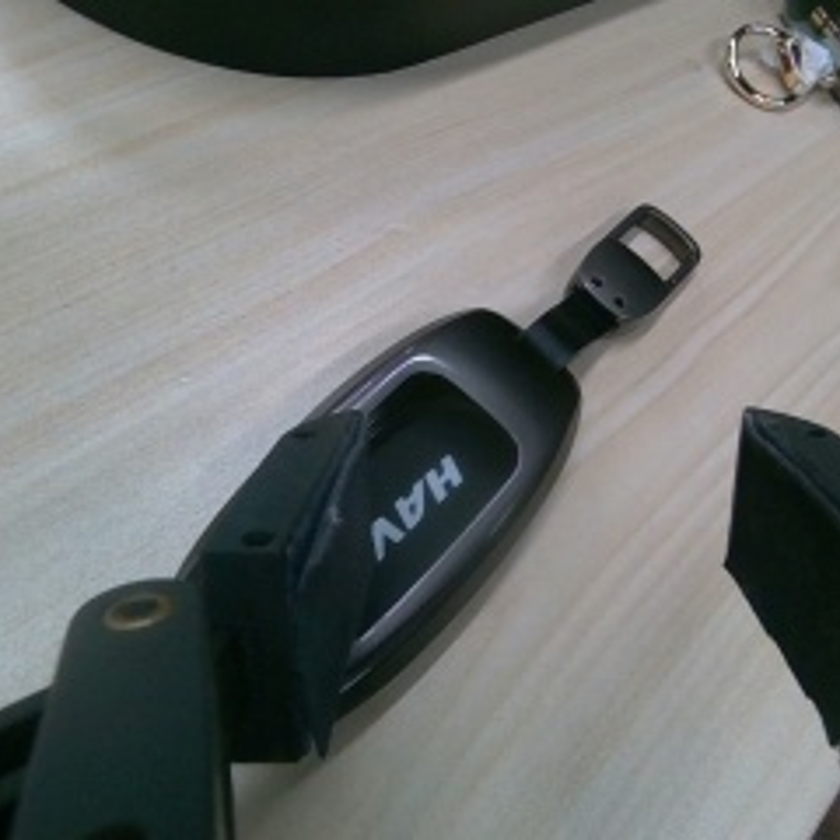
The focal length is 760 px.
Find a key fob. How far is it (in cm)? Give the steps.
Location: (467, 397)
Edge pixels: (373, 360), (545, 492)
Size in the image = √((545 - 373)² + (492 - 360)²) = 217 px
Physical size ≈ 4.2 cm
Depth = focal length × physical size / size in the image = 760 × 4.2 / 217 = 14.7 cm
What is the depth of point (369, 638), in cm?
12.6
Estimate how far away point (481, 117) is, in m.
0.198
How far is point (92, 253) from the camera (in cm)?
14.8
